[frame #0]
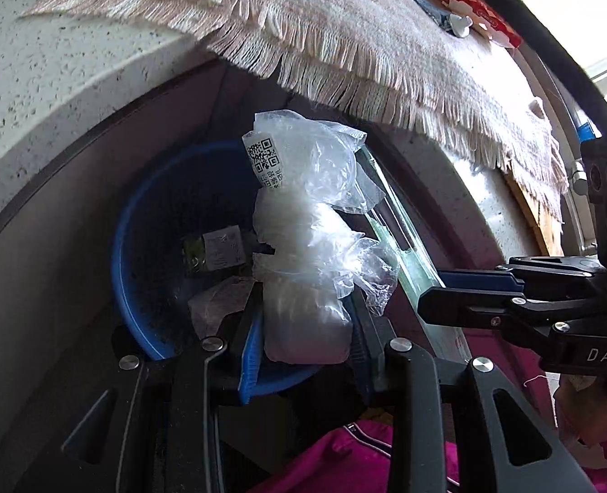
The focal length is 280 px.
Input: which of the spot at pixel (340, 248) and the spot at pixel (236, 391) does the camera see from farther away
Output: the spot at pixel (340, 248)
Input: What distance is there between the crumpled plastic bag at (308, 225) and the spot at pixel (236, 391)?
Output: 6.3 centimeters
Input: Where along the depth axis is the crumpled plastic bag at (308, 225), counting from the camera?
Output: 10.3 centimeters
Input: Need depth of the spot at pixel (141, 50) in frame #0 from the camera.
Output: 8.5 centimeters
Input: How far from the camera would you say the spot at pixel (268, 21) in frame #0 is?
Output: 11.7 centimeters
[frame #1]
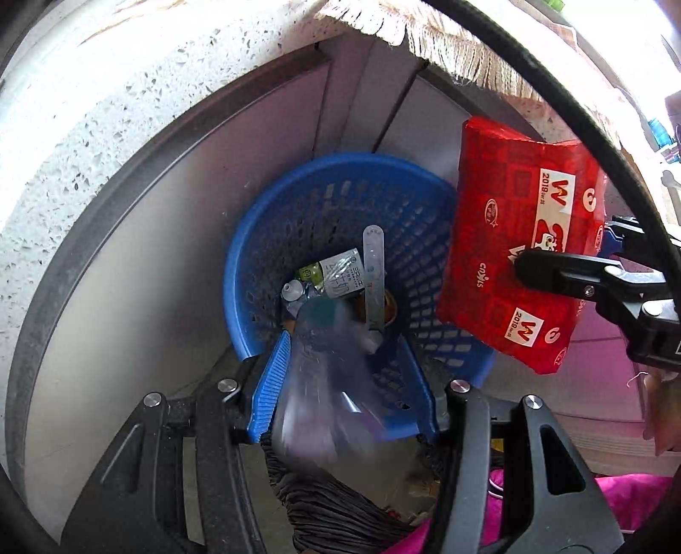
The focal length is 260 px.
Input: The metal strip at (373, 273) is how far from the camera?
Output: 37.4 centimeters
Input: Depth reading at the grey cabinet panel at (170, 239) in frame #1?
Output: 14.7 centimeters
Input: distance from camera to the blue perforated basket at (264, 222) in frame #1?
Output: 21.7 centimeters
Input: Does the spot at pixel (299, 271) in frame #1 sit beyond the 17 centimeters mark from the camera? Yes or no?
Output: yes
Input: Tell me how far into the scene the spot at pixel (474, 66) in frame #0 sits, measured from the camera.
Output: 19.7 centimeters
